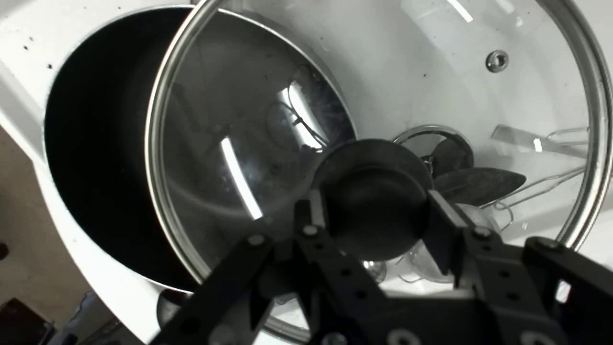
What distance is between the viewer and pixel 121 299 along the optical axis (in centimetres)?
47.2

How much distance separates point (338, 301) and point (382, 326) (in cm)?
1.4

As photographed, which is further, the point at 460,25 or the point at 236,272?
the point at 460,25

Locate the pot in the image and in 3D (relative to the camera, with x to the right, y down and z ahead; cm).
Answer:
[106, 153], at (-19.9, -2.0, 34.8)

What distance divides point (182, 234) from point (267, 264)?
126 mm

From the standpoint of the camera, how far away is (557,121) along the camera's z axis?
33.2 centimetres

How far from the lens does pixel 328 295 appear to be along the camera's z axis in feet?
0.309

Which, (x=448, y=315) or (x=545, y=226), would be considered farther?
(x=545, y=226)

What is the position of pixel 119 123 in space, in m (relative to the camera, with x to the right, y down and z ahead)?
(-0.185, -0.050, 0.348)

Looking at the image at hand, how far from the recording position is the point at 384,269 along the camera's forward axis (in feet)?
1.258

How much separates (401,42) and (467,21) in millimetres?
59

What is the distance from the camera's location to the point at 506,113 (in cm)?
33.4

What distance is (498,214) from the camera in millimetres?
371

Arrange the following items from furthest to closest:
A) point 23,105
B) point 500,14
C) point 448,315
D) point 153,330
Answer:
1. point 153,330
2. point 23,105
3. point 500,14
4. point 448,315

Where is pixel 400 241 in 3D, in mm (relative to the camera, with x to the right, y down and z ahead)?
(41, 30, 155)

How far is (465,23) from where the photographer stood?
1.018 feet

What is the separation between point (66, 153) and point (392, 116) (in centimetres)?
30.1

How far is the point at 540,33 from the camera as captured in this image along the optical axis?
30.4cm
